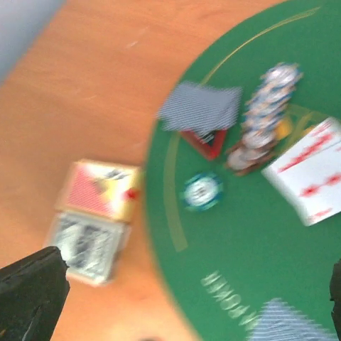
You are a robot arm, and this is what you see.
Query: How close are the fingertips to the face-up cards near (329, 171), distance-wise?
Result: 0.233 metres from the fingertips.
